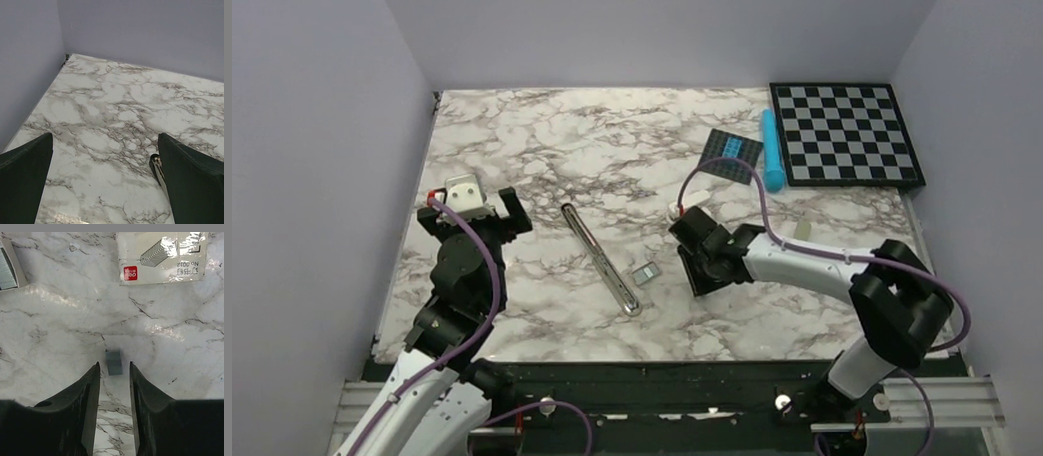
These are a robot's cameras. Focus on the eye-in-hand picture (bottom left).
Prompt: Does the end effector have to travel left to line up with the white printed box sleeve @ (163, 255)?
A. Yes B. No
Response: B. No

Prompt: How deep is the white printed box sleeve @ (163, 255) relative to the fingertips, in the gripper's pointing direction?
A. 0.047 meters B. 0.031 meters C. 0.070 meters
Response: B. 0.031 meters

